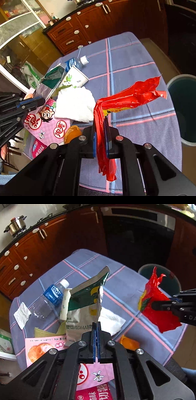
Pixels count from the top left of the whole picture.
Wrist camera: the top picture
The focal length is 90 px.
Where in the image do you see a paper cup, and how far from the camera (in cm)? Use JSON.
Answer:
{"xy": [74, 78], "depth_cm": 27.2}

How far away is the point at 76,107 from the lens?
0.220m

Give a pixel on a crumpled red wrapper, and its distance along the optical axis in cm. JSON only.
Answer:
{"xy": [131, 96], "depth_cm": 13.1}

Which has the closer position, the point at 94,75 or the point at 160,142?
the point at 160,142

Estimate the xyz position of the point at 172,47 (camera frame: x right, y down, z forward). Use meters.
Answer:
(0.645, -0.446, 0.522)

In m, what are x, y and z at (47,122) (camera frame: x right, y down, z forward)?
(-0.128, 0.063, 0.205)

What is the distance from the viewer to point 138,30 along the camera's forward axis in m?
0.897

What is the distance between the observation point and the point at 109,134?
8.5 centimetres

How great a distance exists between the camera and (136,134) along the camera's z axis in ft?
0.541

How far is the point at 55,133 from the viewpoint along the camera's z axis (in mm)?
197

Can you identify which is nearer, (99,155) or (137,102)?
(99,155)

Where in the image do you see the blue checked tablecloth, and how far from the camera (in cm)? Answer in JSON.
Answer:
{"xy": [131, 57], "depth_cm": 28.1}

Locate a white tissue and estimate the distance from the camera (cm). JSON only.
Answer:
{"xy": [76, 104], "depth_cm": 22.5}

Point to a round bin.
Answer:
[191,110]

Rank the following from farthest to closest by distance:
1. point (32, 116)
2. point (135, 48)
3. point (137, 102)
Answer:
point (135, 48) > point (32, 116) > point (137, 102)

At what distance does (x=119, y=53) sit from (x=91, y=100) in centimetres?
21.4

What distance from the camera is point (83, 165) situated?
0.561 ft

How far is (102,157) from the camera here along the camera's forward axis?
93 millimetres

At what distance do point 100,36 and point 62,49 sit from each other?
0.581 metres

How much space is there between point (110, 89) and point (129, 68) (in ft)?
0.291

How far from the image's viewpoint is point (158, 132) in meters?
0.144

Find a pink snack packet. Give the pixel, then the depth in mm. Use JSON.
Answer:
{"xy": [48, 122], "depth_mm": 206}

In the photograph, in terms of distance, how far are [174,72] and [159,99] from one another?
750 mm
